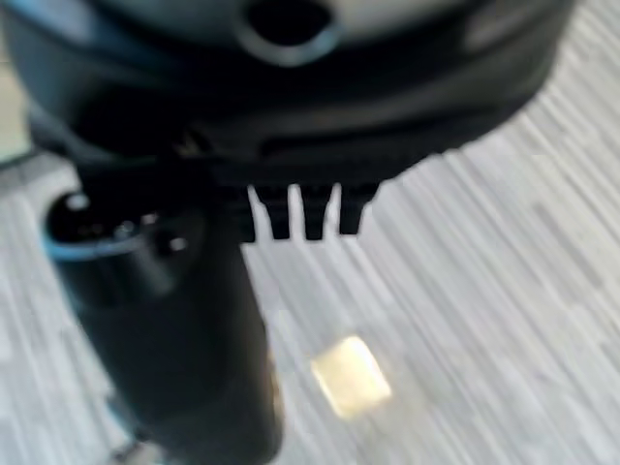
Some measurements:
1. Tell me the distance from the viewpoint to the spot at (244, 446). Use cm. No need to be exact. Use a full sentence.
The range from the camera to the spot at (244, 446) is 8 centimeters.
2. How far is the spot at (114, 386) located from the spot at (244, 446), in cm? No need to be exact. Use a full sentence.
Measured in 3D, the distance from the spot at (114, 386) to the spot at (244, 446) is 4 centimeters.
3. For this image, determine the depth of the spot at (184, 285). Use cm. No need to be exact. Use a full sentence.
Measured from the camera, the spot at (184, 285) is 5 centimeters away.
